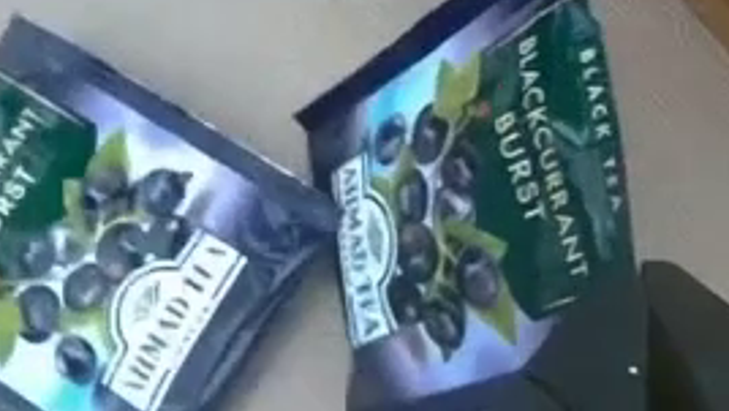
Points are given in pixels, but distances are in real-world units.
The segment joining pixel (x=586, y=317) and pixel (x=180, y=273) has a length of 11cm.
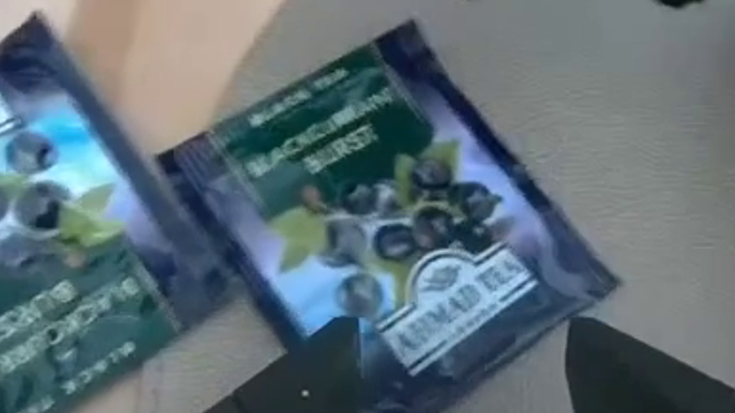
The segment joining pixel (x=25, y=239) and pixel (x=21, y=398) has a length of 3cm.
